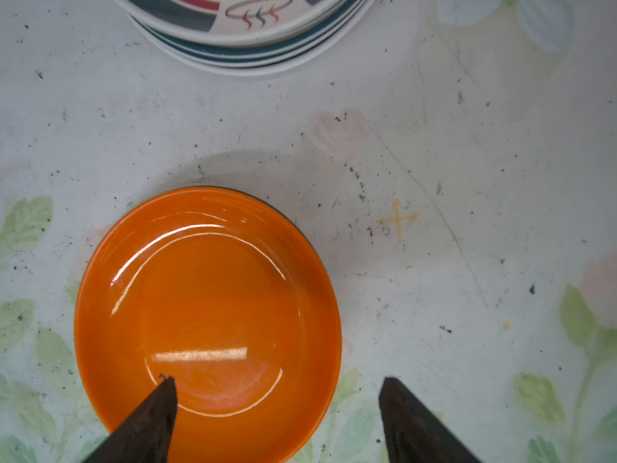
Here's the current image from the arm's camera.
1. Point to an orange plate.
x=208, y=305
